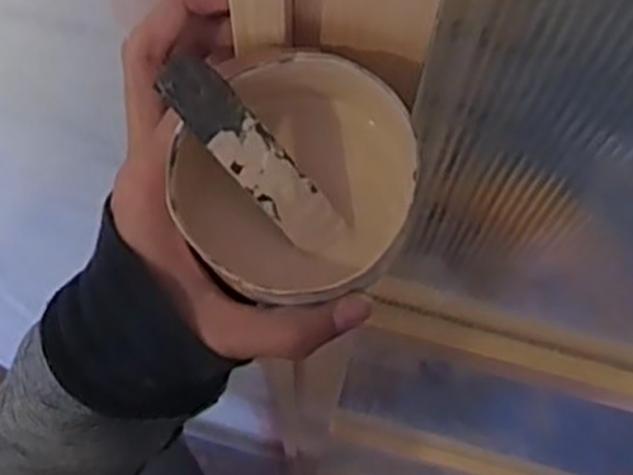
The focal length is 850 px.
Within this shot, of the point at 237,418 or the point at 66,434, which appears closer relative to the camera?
the point at 66,434

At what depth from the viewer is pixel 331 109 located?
0.33 metres

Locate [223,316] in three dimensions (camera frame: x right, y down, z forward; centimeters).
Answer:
(-3.4, 2.9, 30.9)

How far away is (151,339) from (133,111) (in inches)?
3.51

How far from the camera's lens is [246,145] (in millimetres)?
302

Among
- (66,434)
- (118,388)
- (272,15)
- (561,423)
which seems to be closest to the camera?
(272,15)

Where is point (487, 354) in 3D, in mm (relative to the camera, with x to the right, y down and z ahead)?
(137, 94, 683)

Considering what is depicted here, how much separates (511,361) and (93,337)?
1.415 feet

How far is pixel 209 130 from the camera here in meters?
0.30

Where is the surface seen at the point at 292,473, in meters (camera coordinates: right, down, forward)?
(-0.056, 0.549, 1.985)

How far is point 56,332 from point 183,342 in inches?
2.56

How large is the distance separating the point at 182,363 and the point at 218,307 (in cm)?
2.7

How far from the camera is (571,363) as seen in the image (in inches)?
26.97

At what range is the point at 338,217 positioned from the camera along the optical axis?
31.3 centimetres

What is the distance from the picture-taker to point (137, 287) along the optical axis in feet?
1.05

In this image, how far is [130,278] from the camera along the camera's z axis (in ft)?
1.05

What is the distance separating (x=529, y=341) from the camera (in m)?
0.68

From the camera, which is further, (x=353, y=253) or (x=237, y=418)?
(x=237, y=418)

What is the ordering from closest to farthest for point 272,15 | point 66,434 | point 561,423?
1. point 272,15
2. point 66,434
3. point 561,423

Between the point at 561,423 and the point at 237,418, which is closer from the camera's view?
the point at 561,423

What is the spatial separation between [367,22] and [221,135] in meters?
0.07

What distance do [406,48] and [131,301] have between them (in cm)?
14.0

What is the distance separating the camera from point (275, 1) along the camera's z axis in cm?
28.6
